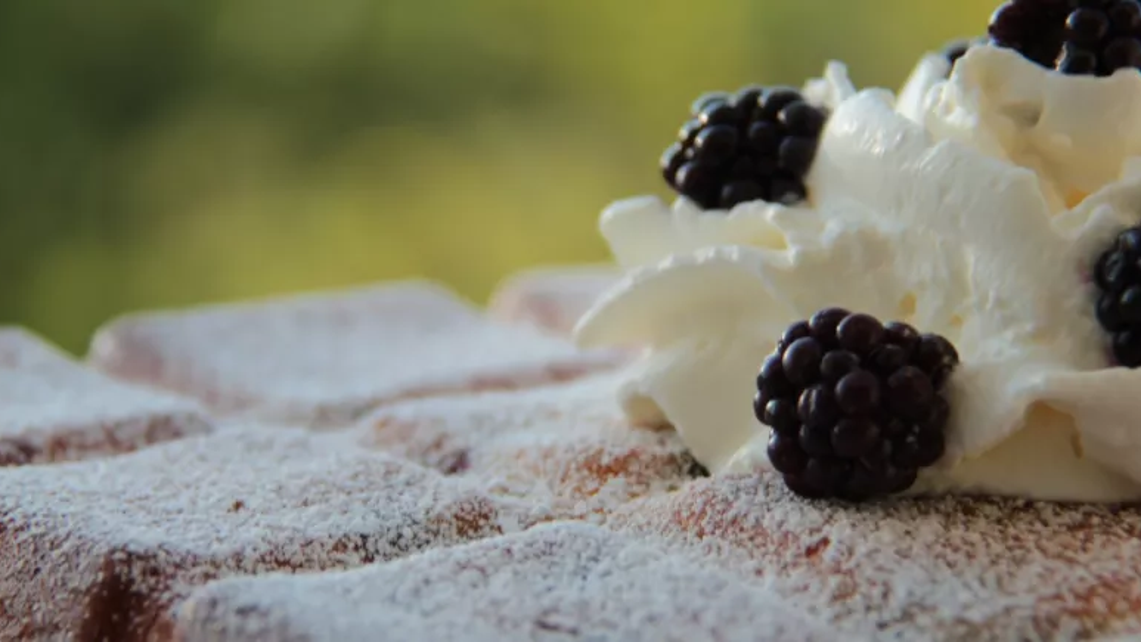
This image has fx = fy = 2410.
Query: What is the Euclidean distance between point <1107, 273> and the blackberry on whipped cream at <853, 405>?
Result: 3.2cm
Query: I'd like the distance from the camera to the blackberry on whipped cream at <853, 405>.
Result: 26.1cm
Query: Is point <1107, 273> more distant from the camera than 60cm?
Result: no
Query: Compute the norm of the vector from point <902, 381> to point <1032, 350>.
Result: 1.6cm
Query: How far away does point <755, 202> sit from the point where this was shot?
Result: 29.6cm
